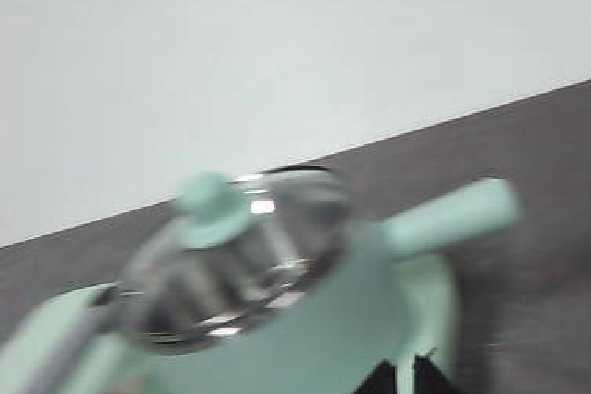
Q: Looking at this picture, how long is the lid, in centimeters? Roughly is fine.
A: 15
